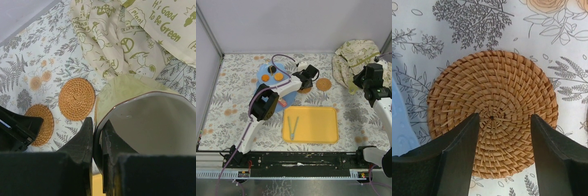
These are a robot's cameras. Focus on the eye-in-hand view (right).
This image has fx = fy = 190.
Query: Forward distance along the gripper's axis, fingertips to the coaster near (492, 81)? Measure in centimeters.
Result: 2.3 cm along the approach axis.
